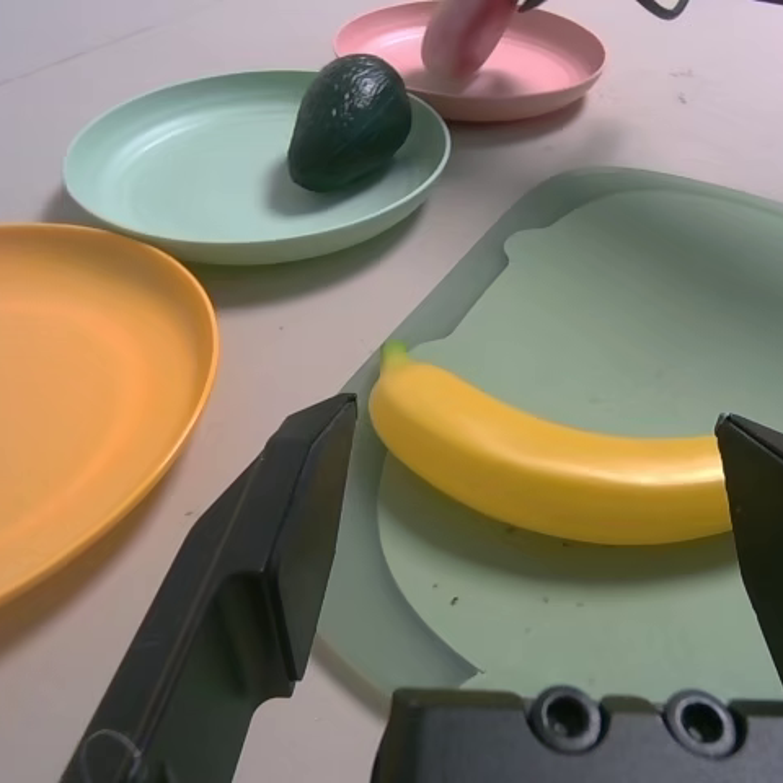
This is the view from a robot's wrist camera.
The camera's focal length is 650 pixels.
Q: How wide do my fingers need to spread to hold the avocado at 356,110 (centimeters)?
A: Probably around 6 cm.
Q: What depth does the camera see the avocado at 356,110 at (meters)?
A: Roughly 0.33 m.
